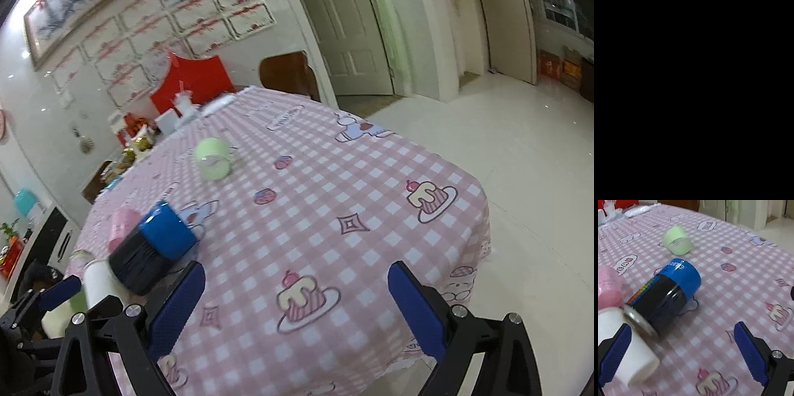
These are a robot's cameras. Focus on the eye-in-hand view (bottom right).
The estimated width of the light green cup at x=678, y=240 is 70 millimetres.
